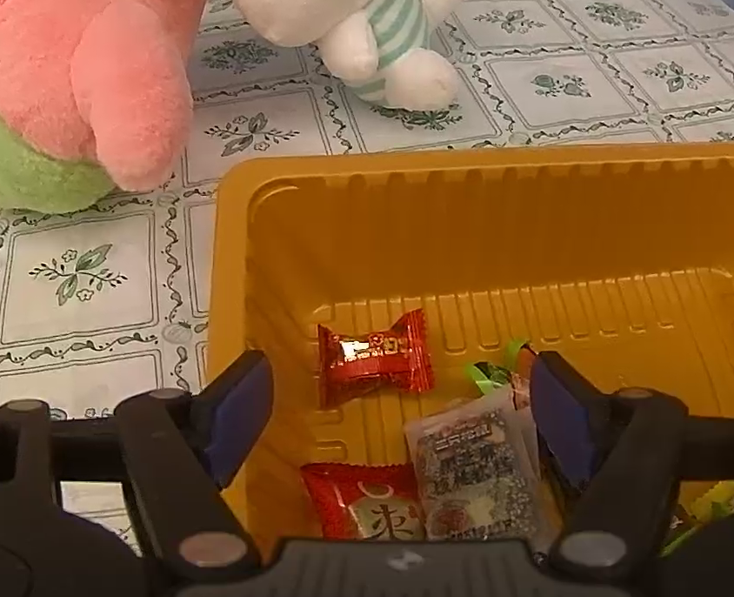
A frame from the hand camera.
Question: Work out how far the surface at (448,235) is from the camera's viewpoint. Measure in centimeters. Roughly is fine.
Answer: 27 cm.

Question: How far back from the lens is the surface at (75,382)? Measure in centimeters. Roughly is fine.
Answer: 27 cm.

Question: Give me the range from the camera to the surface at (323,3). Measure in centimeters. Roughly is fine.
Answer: 30 cm.

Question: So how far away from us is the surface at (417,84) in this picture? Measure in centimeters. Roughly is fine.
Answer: 34 cm.

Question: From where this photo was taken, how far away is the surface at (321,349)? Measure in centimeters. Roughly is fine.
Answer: 26 cm.

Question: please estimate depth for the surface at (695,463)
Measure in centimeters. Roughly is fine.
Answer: 8 cm.

